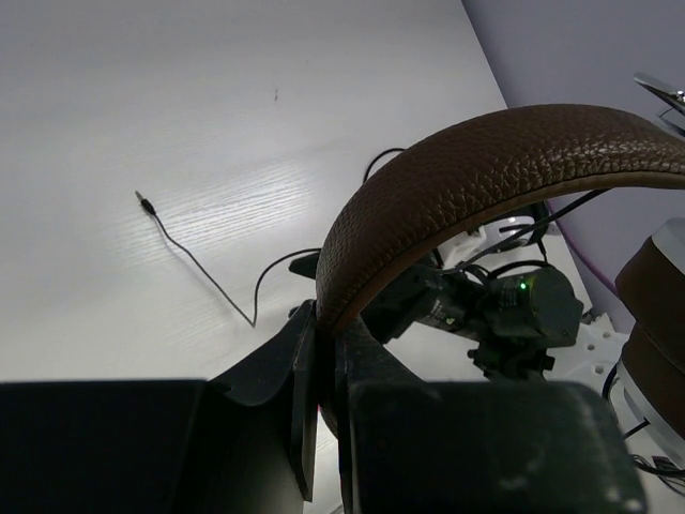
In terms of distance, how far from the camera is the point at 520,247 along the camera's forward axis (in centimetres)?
71.5

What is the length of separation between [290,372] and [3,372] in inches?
17.25

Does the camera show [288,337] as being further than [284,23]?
No

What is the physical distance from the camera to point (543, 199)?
0.289 ft

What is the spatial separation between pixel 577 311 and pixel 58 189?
0.52 metres

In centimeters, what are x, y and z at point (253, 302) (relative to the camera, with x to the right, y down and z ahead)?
(-11.1, 4.7, 50.3)

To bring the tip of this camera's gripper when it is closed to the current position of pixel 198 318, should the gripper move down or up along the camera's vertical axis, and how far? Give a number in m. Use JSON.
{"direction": "down", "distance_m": 0.046}

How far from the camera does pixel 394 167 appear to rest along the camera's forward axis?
10.5cm

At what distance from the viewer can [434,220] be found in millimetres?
92

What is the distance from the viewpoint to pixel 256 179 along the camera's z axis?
1.756ft

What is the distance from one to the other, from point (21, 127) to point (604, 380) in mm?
615

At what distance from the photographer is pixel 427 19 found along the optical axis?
0.74 m

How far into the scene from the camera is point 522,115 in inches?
3.79

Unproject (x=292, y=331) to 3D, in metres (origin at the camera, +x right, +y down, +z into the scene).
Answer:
(-0.014, 0.018, 0.112)

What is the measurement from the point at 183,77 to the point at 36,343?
1.125 ft

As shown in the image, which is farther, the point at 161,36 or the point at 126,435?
the point at 161,36

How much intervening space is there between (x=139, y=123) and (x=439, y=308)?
15.62 inches

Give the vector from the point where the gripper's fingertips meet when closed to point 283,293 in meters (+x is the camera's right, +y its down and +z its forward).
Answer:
(-0.072, 0.022, 0.373)

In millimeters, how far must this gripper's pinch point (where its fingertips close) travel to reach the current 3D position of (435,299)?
206

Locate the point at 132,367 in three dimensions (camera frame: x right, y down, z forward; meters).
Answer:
(-0.223, 0.109, 0.433)

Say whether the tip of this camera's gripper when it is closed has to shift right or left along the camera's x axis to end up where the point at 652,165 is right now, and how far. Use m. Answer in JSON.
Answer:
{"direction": "right", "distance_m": 0.070}

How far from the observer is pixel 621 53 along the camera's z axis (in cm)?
62.4

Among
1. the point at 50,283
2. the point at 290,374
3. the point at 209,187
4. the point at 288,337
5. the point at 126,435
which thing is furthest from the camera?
the point at 209,187

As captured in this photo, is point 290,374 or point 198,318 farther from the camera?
point 198,318

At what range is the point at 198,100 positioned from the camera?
52.0 centimetres

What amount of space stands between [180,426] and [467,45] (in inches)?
34.64

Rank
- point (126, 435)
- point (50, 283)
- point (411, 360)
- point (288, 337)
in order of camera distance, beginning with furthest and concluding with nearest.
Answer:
point (411, 360)
point (50, 283)
point (288, 337)
point (126, 435)
